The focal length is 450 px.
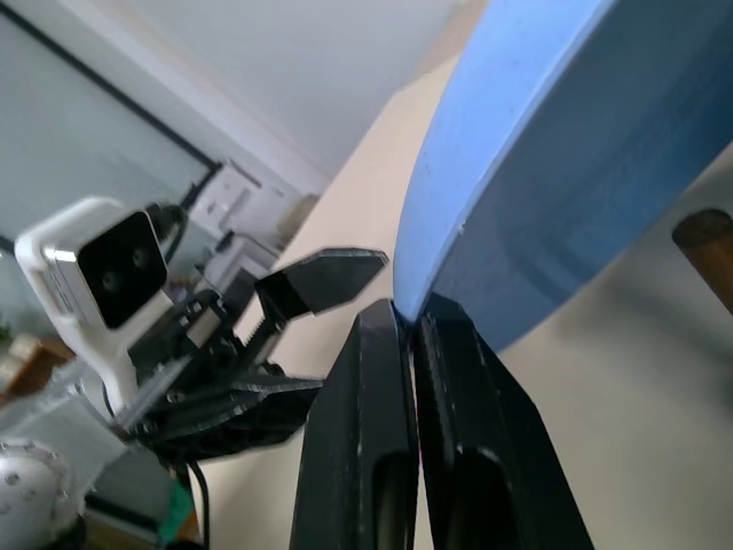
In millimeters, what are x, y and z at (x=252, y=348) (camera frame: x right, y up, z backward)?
(-51, -35, -213)

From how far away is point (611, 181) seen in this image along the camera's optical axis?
0.473 ft

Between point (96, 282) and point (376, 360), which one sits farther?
point (96, 282)

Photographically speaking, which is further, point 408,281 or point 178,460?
point 178,460

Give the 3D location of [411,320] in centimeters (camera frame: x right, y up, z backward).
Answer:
(0.9, -0.8, -7.9)

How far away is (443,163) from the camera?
2.77 inches

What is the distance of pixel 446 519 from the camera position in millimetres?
63

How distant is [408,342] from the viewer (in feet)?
0.258

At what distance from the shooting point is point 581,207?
5.75 inches

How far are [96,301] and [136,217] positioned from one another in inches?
1.45

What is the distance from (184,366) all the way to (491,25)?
0.168 m

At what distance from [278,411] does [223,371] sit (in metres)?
0.049

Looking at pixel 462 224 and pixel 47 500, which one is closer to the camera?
pixel 462 224

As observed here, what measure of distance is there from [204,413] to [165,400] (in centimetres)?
2.4

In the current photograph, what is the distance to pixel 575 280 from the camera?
0.158 m

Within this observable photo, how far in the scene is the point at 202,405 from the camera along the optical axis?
0.549 ft

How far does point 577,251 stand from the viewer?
154 mm

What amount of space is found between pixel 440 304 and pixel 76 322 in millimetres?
154

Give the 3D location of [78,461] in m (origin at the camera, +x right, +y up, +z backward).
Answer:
(-0.144, -0.095, -0.227)

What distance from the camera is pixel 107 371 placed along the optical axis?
0.184 meters

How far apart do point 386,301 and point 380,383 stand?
0.94 inches
